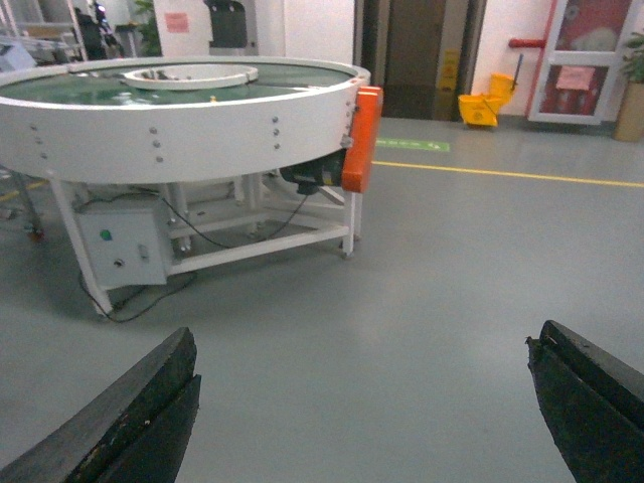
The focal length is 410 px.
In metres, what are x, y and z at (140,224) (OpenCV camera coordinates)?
(-0.676, -0.096, 1.428)

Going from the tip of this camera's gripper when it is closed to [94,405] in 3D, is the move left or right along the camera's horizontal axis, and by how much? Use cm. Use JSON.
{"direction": "left", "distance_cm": 5.3}

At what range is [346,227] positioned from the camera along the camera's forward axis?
195.3 centimetres

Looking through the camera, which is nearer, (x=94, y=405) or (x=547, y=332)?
(x=94, y=405)

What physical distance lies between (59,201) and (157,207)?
30.0 cm

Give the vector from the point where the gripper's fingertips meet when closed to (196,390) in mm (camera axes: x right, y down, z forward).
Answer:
(-42, 12, 1)

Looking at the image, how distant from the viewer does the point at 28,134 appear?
123.9 centimetres

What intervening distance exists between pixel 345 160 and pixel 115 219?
880 mm

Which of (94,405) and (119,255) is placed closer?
(94,405)

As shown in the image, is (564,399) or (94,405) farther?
(564,399)

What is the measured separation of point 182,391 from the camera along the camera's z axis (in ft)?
0.291

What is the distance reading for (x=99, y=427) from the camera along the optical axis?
68mm

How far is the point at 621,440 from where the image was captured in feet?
0.244

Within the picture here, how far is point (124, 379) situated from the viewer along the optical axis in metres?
0.084

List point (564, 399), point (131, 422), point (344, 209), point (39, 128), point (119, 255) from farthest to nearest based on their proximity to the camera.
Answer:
point (344, 209)
point (119, 255)
point (39, 128)
point (564, 399)
point (131, 422)

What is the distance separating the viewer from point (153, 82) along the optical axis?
1.673m

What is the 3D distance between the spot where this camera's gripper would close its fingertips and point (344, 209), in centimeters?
182.4

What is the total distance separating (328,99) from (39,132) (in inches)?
36.27

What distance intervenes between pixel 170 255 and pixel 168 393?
1.653 meters

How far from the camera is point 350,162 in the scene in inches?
64.33

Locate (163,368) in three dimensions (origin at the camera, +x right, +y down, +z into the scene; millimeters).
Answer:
(-34, 24, 83)

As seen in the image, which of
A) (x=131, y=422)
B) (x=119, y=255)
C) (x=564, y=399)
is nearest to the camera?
(x=131, y=422)

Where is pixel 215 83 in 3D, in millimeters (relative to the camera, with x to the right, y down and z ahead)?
(-495, -719, 1718)

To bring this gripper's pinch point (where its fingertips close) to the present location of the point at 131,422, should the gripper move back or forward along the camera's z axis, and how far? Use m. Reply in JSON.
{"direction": "back", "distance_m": 0.028}

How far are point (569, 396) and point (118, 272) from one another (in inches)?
65.59

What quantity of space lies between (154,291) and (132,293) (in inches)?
3.71

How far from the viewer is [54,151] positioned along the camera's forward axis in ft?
4.088
